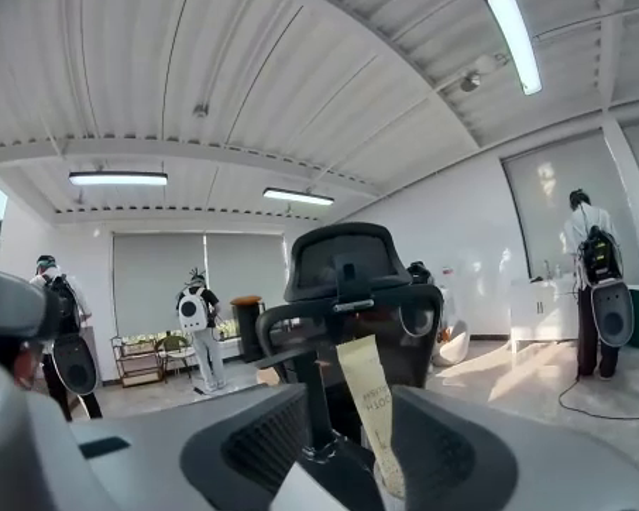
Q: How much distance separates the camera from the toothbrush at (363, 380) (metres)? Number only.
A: 0.157
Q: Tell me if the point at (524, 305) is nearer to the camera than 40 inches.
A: no
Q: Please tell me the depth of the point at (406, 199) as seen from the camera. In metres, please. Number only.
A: 3.503
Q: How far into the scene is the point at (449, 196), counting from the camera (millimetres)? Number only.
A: 2895
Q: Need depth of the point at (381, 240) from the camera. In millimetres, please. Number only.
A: 563
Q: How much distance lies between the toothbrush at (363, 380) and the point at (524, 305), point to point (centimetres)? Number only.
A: 272.3
